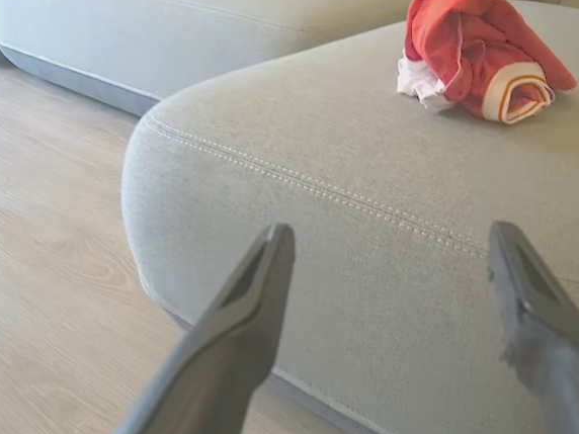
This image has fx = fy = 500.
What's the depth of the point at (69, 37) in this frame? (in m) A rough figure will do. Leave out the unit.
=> 1.26
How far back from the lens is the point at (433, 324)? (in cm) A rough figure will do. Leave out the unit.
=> 38
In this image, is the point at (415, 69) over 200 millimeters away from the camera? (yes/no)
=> Yes
